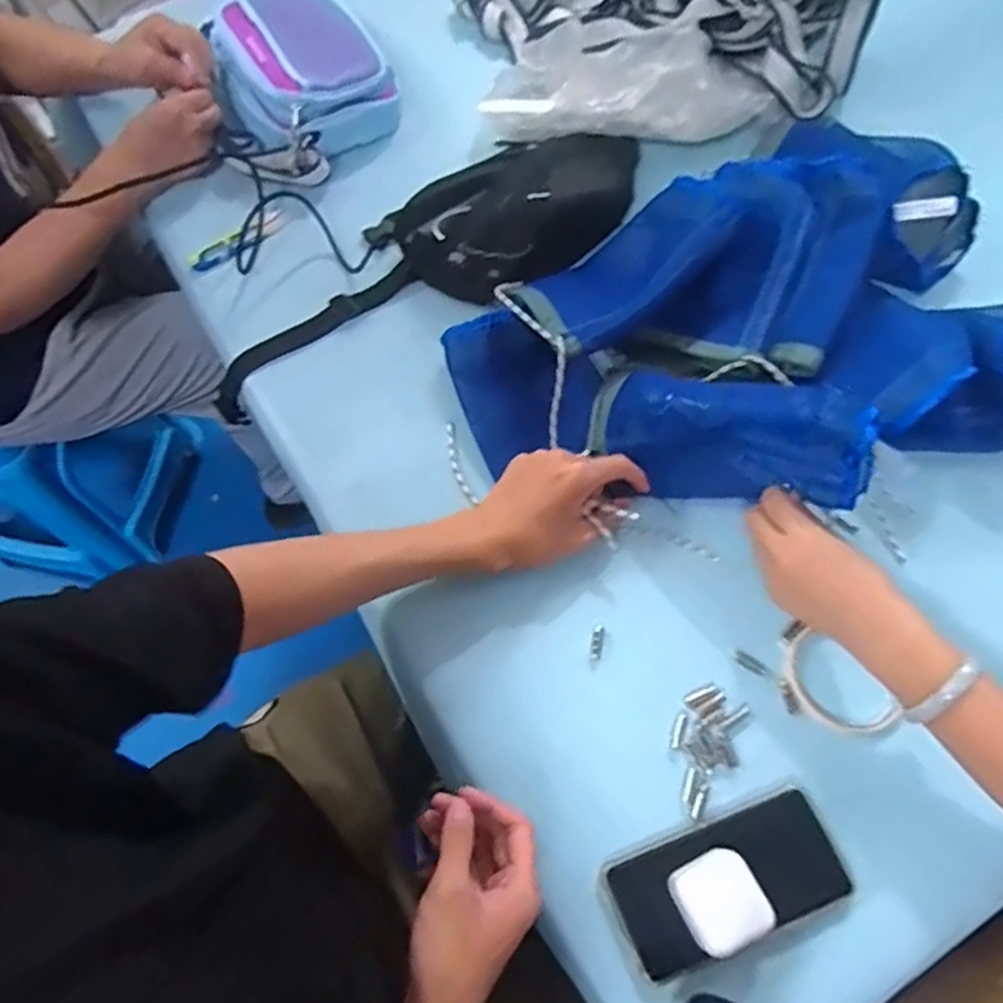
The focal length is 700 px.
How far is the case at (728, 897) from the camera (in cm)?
48.4
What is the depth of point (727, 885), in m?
0.489
